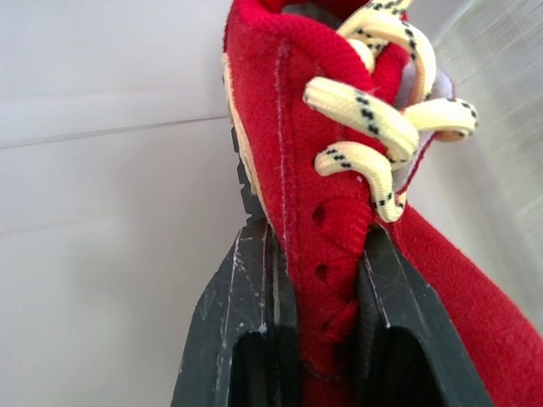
Is the red shoe at pixel column 314, row 167 less than 0.034 m out from the lens?
Options: No | Yes
No
Tell me which of the spot at pixel column 167, row 126 and the spot at pixel column 253, row 29 sits nearer to the lens.
Options: the spot at pixel column 253, row 29 | the spot at pixel column 167, row 126
the spot at pixel column 253, row 29
Please report the distance between the lens and the spot at pixel column 429, row 337.
Options: 0.056 m | 0.090 m
0.056 m
How far away does the spot at pixel column 286, row 167 sit from the point where this was shot?
Options: 0.009 m | 0.034 m | 0.018 m | 0.067 m
0.067 m
